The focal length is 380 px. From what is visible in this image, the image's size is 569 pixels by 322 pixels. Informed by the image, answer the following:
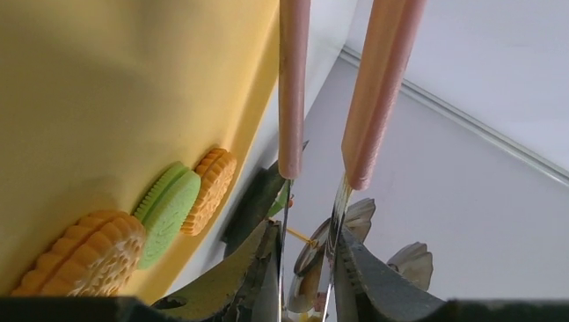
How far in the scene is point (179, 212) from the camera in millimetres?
163

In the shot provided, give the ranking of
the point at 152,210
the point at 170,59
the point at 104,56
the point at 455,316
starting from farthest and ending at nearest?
1. the point at 152,210
2. the point at 170,59
3. the point at 104,56
4. the point at 455,316

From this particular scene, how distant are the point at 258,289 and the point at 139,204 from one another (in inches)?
2.71

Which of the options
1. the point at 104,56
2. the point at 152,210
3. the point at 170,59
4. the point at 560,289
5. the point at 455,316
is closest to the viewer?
the point at 455,316

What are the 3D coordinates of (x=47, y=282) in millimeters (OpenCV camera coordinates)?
(-52, 27, 86)

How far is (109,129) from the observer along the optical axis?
0.093 metres

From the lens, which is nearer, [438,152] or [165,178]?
[165,178]

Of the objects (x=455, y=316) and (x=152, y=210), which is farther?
(x=152, y=210)

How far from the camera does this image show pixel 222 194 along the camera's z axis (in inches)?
8.64

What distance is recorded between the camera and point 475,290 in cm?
94.9

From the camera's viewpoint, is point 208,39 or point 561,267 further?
point 561,267

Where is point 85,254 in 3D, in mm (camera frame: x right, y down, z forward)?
(-46, 22, 91)

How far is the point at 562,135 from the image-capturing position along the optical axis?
2.461ft

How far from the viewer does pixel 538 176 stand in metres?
0.953

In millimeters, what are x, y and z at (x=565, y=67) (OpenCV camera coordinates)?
(407, -136, 526)

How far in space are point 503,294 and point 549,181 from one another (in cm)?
32.1

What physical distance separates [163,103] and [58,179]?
4.0cm

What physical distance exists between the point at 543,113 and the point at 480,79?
0.137 meters

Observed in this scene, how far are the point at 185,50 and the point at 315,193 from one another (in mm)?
869

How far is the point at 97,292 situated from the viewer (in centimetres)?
10.1

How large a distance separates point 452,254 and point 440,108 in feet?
1.248

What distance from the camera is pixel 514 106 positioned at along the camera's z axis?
75.3cm

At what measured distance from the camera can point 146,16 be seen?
0.085 meters
